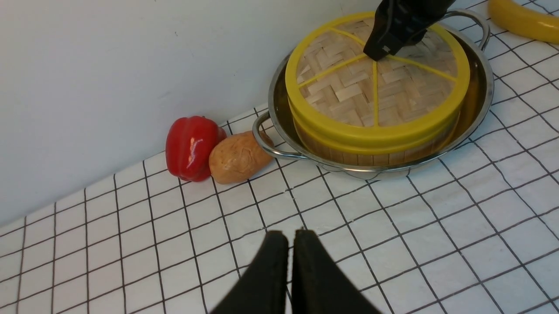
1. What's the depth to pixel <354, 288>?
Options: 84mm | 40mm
84mm
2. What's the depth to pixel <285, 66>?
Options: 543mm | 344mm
543mm
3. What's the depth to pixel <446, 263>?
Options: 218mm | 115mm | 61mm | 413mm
413mm
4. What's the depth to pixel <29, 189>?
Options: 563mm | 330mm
563mm
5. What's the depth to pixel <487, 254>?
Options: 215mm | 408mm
408mm
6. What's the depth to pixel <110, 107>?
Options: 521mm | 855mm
521mm
